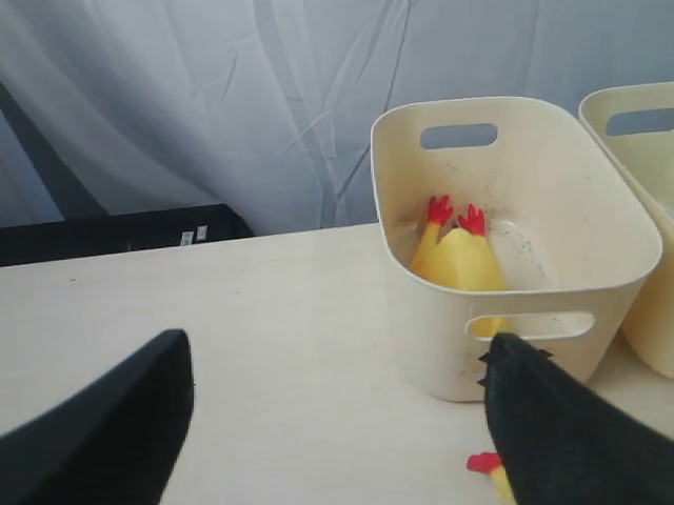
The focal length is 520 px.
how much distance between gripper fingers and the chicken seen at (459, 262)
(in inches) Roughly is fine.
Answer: 13 inches
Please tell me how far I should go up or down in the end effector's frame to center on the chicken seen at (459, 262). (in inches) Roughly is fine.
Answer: down by 4 inches
